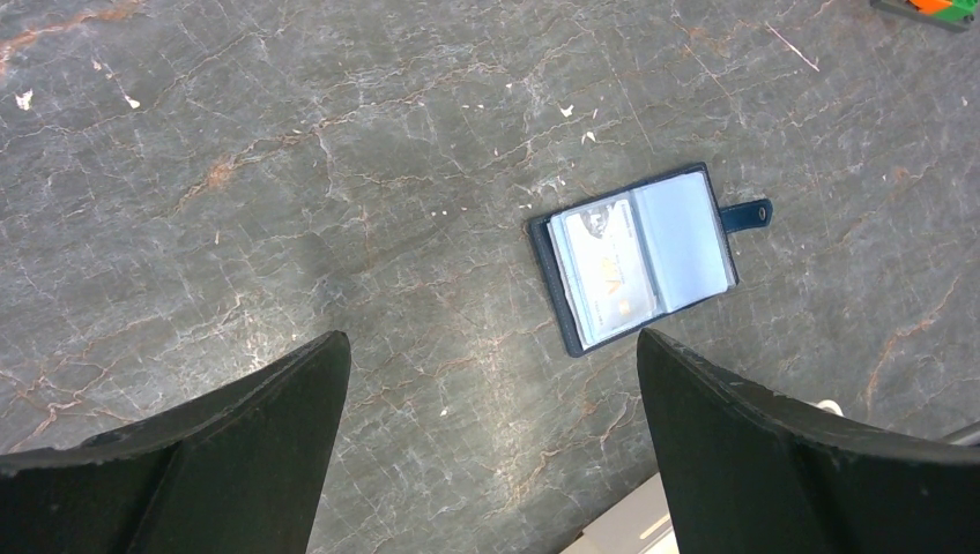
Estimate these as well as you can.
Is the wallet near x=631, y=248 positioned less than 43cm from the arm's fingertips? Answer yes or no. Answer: Yes
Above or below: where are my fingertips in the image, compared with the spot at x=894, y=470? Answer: The fingertips appear above the spot at x=894, y=470 in the image.
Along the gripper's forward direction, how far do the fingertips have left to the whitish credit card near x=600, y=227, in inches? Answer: Still 6.8in.
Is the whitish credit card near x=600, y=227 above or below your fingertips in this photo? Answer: The whitish credit card near x=600, y=227 appears above the fingertips in the photo.
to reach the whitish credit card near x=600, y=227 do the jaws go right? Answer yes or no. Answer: Yes
